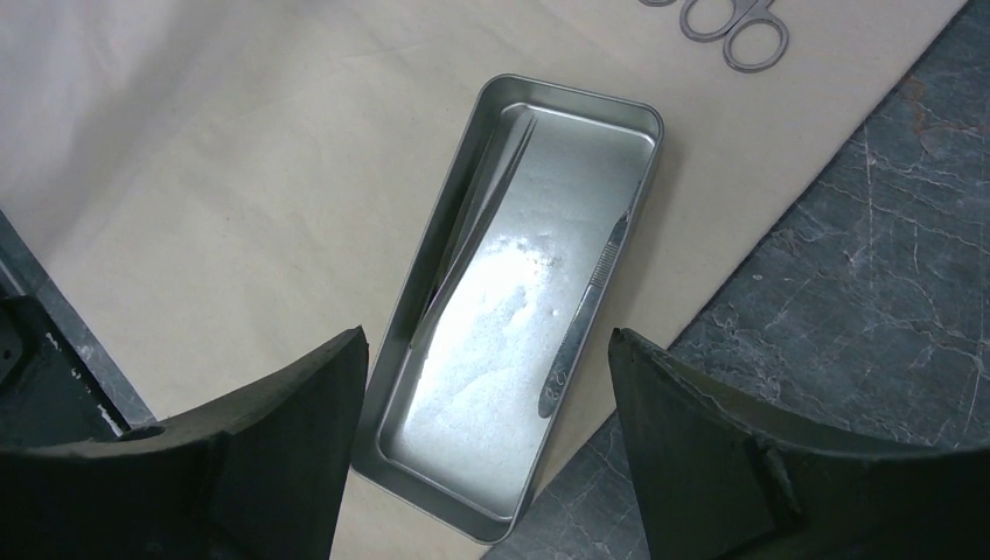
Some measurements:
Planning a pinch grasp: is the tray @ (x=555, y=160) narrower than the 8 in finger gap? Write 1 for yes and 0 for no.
1
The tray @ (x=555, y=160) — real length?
~8.4 in
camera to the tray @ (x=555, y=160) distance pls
~9.9 in
